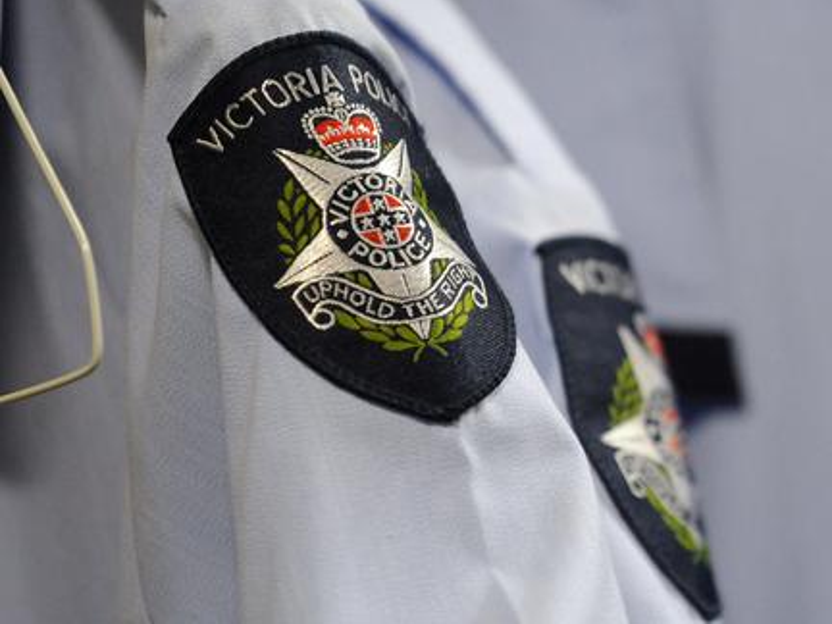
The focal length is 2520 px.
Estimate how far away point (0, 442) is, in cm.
66.5
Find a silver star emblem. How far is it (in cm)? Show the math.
Position in the image: (653, 434)
Opposite edges: (628, 328), (694, 534)
Span in pixels = √((694 − 628)² + (534 − 328)²) = 216 px
Real span ≈ 5.7 cm
Distance = focal length × real span ÷ span in pixels = 2520 × 5.7 ÷ 216 = 66.5 cm
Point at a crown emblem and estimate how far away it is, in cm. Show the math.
Position in the image: (343, 131)
Opposite edges: (312, 108), (378, 155)
Span in pixels = √((378 − 312)² + (155 − 108)²) = 81 px
Real span ≈ 1.9 cm
Distance = focal length × real span ÷ span in pixels = 2520 × 1.9 ÷ 81 = 59.1 cm
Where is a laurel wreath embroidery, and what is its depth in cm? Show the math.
Position in the image: (378, 334)
Opposite edges: (278, 199), (455, 341)
Span in pixels = √((455 − 278)² + (341 − 199)²) = 227 px
Real span ≈ 5.2 cm
Distance = focal length × real span ÷ span in pixels = 2520 × 5.2 ÷ 227 = 57.7 cm
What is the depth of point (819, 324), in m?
0.802
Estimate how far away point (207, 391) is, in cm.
59.8
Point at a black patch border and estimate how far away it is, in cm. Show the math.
Position in the image: (447, 220)
Opposite edges: (232, 62), (467, 409)
Span in pixels = √((467 − 232)² + (409 − 62)²) = 419 px
Real span ≈ 9.6 cm
Distance = focal length × real span ÷ span in pixels = 2520 × 9.6 ÷ 419 = 57.7 cm
